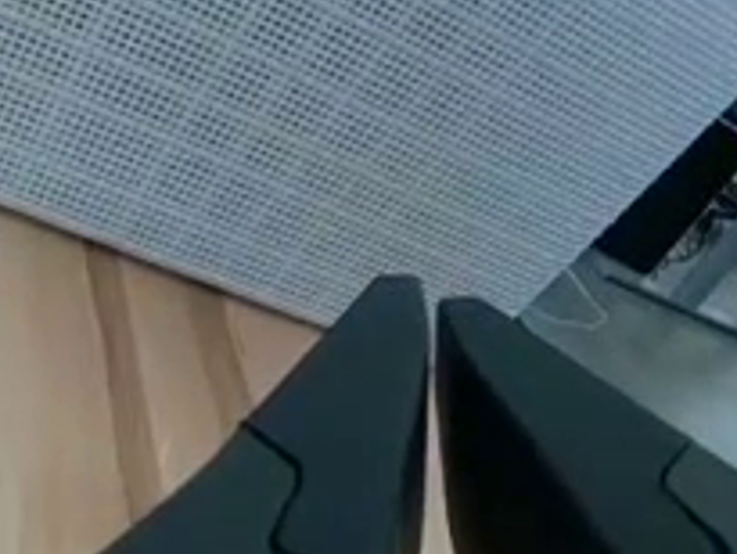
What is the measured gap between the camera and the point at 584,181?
432 millimetres

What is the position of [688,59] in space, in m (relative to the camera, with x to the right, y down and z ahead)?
(0.110, -0.076, 0.406)

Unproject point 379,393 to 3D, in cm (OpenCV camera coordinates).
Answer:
(0.1, 0.8, 8.5)

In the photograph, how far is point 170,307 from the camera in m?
0.419

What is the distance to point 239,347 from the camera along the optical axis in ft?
1.395

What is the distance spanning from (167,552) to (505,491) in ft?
0.104

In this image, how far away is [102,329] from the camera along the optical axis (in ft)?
1.266

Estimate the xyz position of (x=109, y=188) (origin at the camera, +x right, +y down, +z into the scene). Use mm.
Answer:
(-90, -31, 399)

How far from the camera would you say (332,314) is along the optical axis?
0.456m

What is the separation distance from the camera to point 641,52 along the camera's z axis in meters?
0.400

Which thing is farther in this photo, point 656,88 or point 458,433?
point 656,88

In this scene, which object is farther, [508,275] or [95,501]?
[508,275]

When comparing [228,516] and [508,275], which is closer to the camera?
[228,516]

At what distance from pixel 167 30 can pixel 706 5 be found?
0.180 meters

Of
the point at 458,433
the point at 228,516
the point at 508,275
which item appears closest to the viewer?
the point at 228,516

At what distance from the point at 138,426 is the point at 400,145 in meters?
0.132

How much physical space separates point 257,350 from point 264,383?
1.6cm

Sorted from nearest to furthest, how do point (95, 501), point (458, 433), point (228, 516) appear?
point (228, 516) → point (458, 433) → point (95, 501)

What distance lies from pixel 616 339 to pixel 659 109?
107.02 inches

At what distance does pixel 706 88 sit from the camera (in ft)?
1.361

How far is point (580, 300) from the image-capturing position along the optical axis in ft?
10.342

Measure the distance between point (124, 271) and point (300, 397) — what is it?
345mm

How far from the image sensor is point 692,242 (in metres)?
3.685
